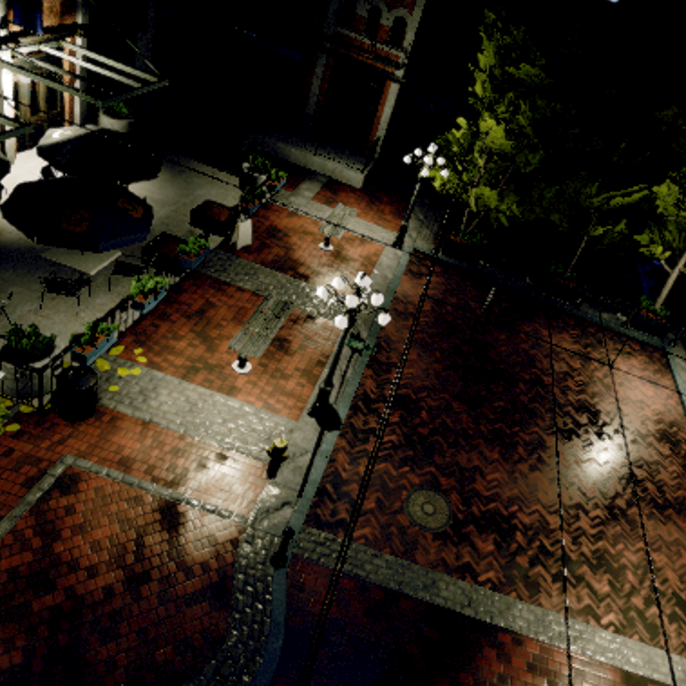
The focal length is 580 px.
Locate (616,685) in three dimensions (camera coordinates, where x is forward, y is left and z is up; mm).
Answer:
(9796, -4765, -5921)

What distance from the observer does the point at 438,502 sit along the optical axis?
39.2 feet

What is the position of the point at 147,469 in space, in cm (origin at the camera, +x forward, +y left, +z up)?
(1102, 331, -218)

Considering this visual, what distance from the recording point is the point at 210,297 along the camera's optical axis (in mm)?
15096

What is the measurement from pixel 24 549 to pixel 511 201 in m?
14.9

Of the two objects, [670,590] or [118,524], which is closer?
[118,524]

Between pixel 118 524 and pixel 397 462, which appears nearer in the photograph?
pixel 118 524

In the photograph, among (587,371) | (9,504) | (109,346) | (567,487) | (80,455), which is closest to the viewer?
(9,504)

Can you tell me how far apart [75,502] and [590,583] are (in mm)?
9481

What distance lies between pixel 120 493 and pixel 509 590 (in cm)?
708

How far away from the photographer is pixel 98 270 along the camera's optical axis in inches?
584

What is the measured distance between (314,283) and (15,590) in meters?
9.88

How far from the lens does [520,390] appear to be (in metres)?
15.5

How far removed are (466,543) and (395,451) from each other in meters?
2.45

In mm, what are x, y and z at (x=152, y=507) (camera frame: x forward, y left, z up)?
(10483, 3047, -2699)

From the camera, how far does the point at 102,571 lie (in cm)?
953

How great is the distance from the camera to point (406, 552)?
10938 mm

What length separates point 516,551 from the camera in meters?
11.5

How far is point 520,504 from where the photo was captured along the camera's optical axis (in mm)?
12406

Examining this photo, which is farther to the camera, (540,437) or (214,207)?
(214,207)

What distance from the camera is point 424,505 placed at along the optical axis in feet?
38.8

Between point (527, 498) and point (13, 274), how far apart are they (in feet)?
40.6

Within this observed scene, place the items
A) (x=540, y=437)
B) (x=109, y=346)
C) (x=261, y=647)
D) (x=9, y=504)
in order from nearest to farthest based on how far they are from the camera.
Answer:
(x=261, y=647), (x=9, y=504), (x=109, y=346), (x=540, y=437)
